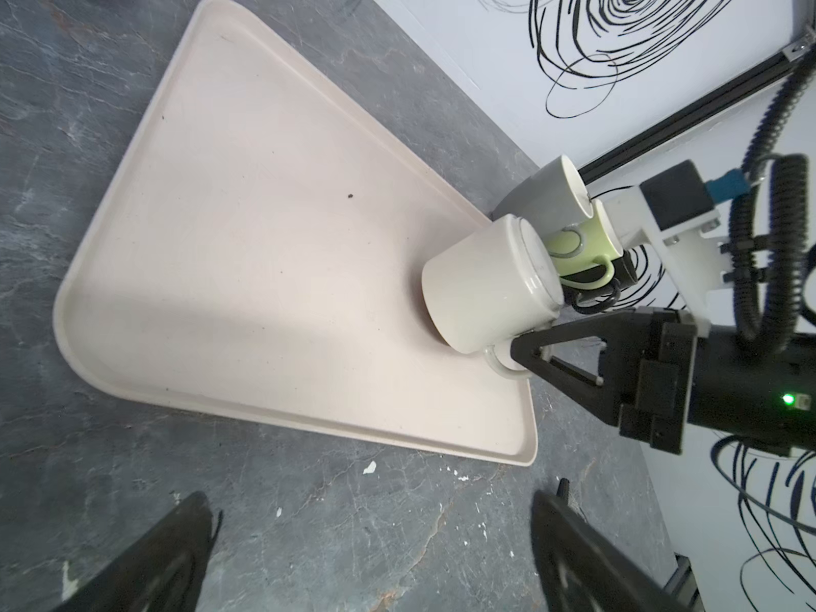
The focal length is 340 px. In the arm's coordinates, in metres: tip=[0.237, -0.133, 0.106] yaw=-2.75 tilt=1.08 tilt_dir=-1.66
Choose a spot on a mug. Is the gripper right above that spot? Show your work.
Mug: pixel (484, 286)
Going straight down, the gripper lands at: (229, 498)
Gap right in the image ≈ 0.135 m
Gap up in the image ≈ 0.125 m
Image right, in the arm's axes = (cos(yaw), sin(yaw)) = (cos(-2.75), sin(-2.75)) = (-0.924, -0.382)
Image up, in the arm's axes = (-sin(yaw), cos(yaw)) = (0.382, -0.924)
Move = gap right × image right + gap up × image up = 0.135 × (-0.924, -0.382) + 0.125 × (0.382, -0.924) = (-0.077, -0.167) m
New position = tip + move = (0.237, -0.133) + (-0.077, -0.167) = (0.160, -0.300) m
Distance to move = √((-0.077)² + (-0.167)²) = 0.184 m
Lined up (within 0.02 m)? 0.184 ≥ 0.02, so no
